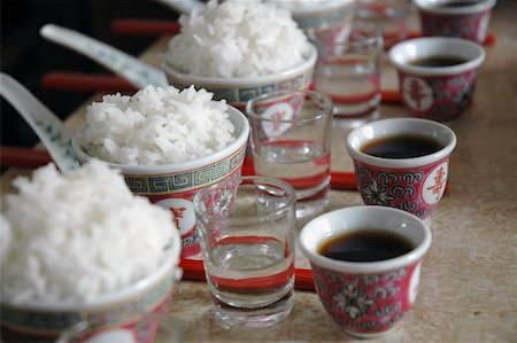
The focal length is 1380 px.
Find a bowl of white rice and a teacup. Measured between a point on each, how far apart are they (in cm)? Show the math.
Bowl of white rice: pixel (167, 147), depth ~ 73.1 cm
Teacup: pixel (367, 280), depth ~ 66.7 cm
Difference in the image plane ~ 12.0 cm
Depth difference = 73.1 - 66.7 = 6.4 cm
Distance = sqrt(difference in the image plane**2 + depth difference**2) = sqrt(12.0**2 + 6.4**2) = 13.6 cm
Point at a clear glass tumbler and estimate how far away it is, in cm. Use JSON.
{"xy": [248, 249], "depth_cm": 72.8}
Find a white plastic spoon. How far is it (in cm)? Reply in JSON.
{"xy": [107, 56], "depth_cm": 94.7}
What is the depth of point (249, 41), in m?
0.843
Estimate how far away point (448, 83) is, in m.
0.908
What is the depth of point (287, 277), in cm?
71.2
